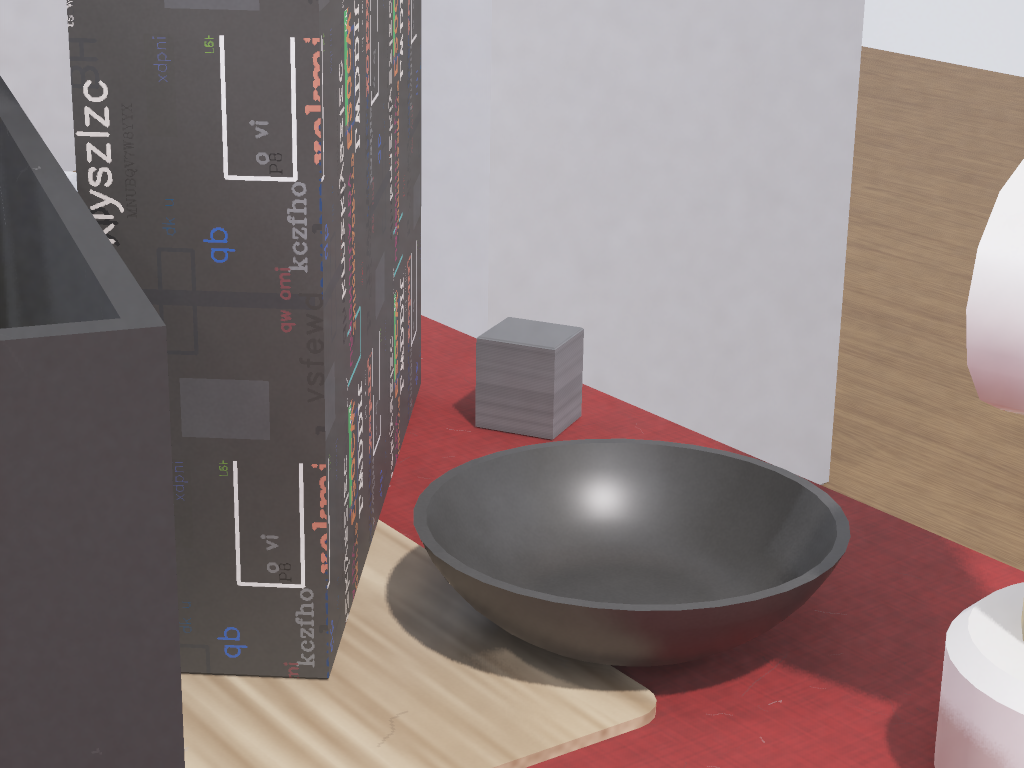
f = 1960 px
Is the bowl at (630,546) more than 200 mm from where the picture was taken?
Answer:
yes
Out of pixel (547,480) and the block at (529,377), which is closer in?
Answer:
pixel (547,480)
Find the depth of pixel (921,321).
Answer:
3408 mm
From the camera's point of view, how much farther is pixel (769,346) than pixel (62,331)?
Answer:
2258 mm
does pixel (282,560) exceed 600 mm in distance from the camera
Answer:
no
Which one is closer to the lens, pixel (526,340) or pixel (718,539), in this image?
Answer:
pixel (718,539)
